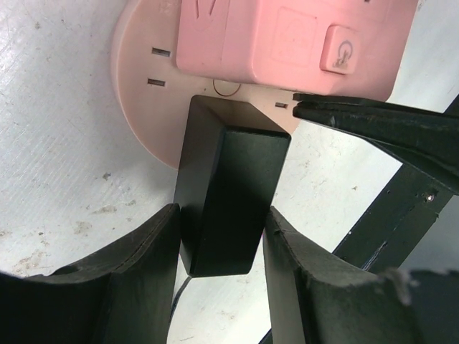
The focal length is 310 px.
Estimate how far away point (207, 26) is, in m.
0.097
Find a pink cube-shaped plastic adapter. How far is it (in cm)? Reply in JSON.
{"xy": [320, 46], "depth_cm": 8.6}
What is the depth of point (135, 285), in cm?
7.9
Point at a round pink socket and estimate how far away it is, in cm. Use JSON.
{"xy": [155, 89], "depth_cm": 12.9}
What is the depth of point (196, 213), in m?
0.125
